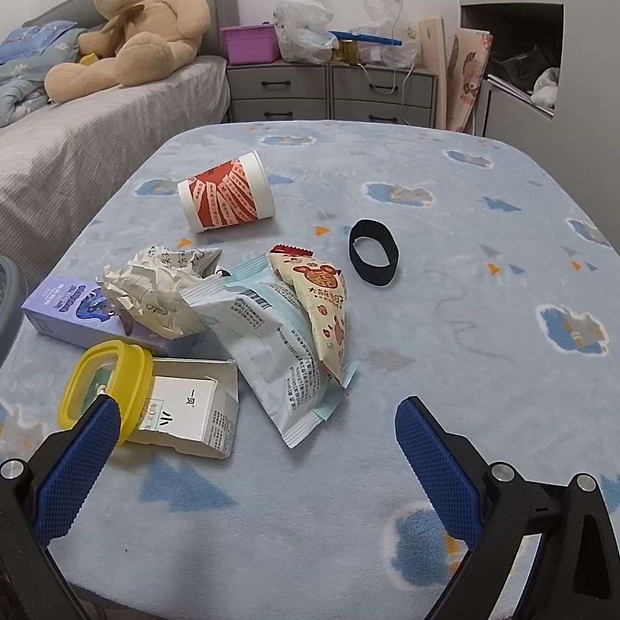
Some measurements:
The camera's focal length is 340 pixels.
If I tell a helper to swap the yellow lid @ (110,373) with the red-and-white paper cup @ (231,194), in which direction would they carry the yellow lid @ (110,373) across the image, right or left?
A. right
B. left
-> A
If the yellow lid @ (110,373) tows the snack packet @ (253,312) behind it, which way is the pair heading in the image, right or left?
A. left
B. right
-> A
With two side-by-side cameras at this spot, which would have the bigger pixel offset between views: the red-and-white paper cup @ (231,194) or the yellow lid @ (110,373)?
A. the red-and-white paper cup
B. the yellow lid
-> B
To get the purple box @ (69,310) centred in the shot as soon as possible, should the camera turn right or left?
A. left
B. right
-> A
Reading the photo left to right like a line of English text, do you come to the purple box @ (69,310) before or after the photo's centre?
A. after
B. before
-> B
